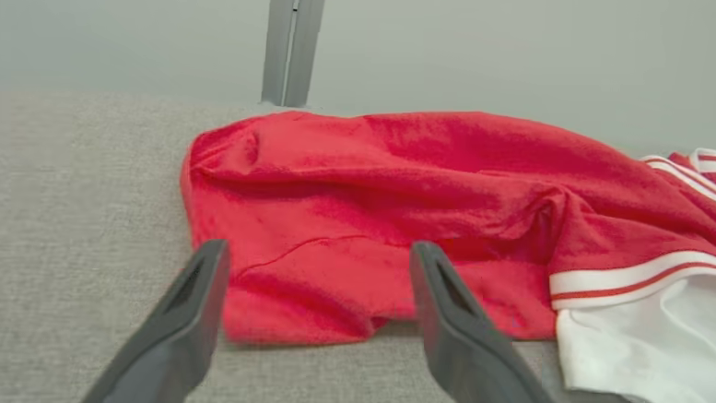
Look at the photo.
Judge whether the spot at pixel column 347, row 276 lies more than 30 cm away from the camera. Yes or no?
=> no
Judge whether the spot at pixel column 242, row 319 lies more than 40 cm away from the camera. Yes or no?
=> no
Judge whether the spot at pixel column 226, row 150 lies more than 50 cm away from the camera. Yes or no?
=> no
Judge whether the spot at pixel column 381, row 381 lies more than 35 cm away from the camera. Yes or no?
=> no
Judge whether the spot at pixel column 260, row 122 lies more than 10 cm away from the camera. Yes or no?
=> yes
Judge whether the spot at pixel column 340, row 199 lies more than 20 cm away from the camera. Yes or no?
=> yes
